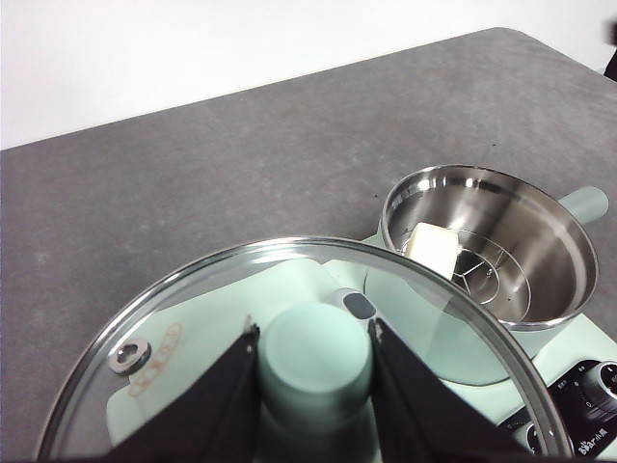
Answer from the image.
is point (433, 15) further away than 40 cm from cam yes
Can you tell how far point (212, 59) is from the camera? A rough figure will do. approx. 63 cm
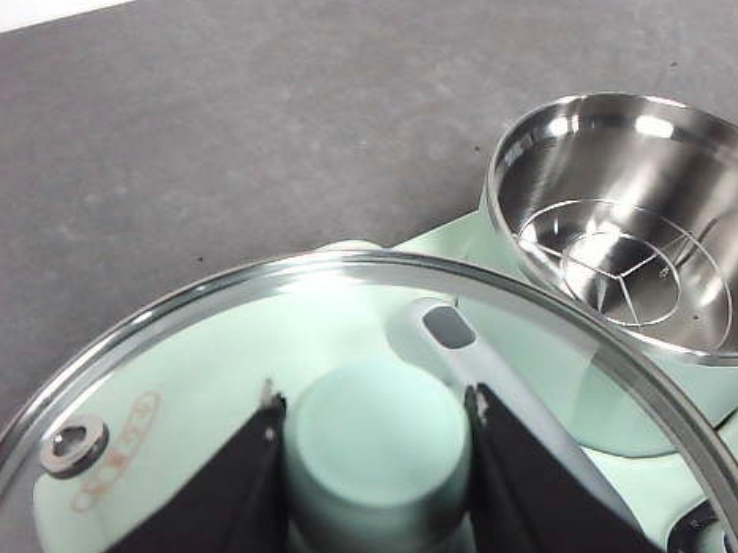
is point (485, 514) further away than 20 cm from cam no
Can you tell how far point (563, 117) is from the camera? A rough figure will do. approx. 36 cm
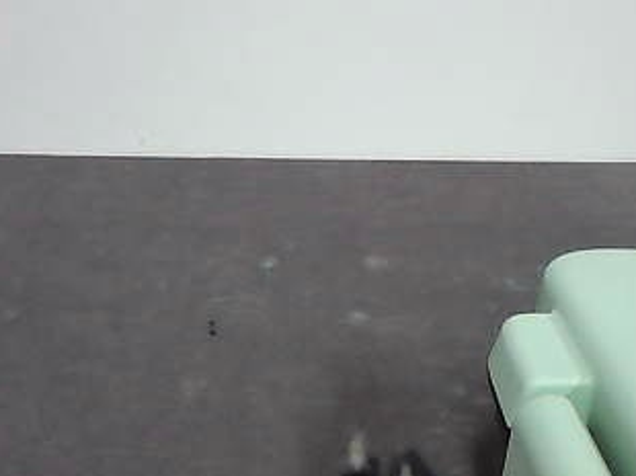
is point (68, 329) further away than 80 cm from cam no
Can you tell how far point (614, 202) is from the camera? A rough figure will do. approx. 65 cm
